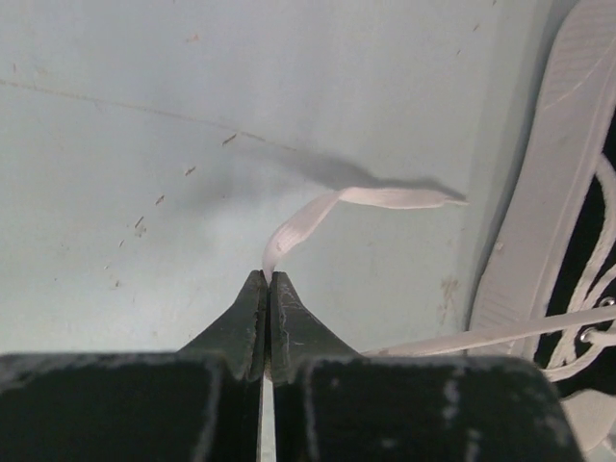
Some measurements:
Tell me how far it is between pixel 510,423 and the shoe at 605,241. (Unit: cm) Number only.
Answer:
19
Which is nearer in depth, the shoe at 605,241 or pixel 312,26?
Answer:
pixel 312,26
Depth reading at pixel 248,33 in cm? Number only.
Answer:
15
